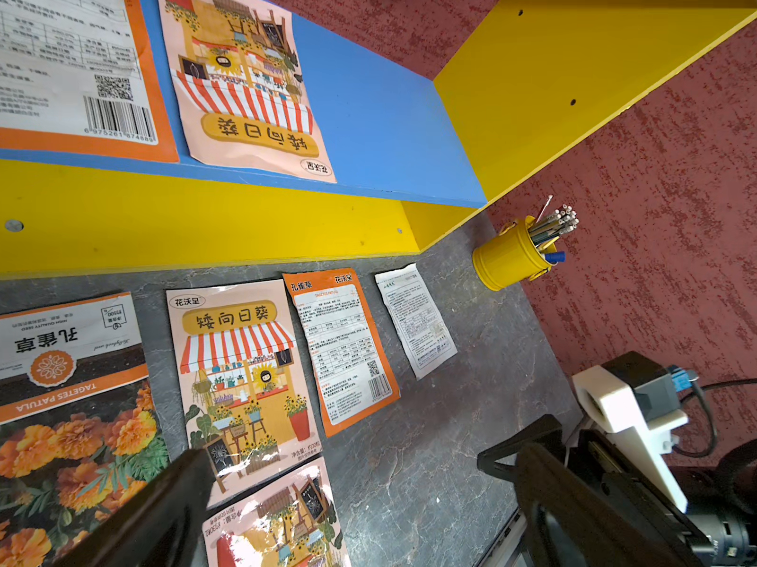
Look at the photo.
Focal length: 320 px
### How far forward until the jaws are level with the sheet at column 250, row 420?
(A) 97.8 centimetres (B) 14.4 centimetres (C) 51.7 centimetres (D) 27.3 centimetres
(B)

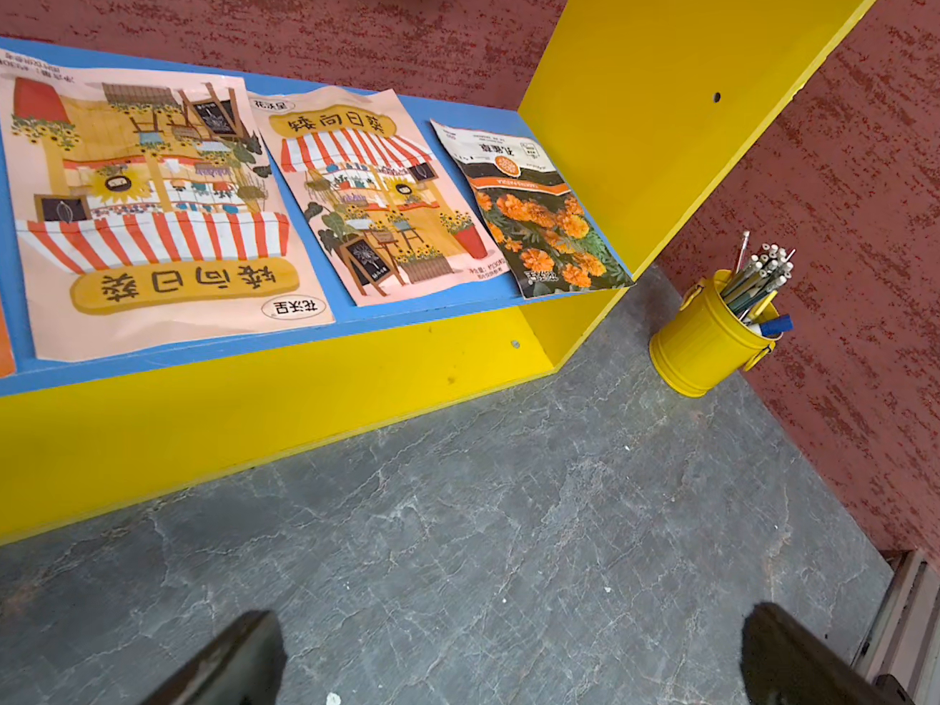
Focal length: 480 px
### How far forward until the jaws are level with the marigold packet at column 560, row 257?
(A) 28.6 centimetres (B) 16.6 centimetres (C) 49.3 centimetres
(A)

